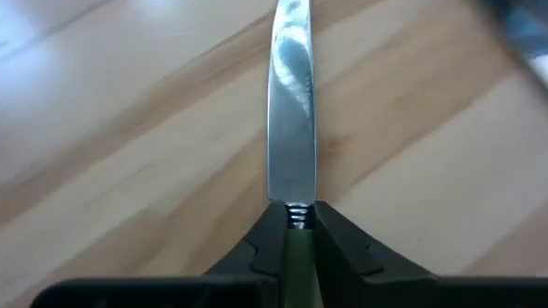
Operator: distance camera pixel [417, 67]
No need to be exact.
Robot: 12 centimetres
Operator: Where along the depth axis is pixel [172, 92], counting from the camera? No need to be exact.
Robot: 13 centimetres
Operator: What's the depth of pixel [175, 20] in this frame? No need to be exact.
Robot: 14 centimetres
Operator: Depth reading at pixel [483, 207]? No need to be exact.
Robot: 11 centimetres
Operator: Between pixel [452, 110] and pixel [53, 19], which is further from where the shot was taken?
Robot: Pixel [53, 19]
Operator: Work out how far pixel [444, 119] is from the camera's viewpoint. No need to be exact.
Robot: 12 centimetres
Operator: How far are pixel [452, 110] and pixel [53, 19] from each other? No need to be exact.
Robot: 18 centimetres
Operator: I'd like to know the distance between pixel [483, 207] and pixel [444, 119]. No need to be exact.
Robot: 4 centimetres
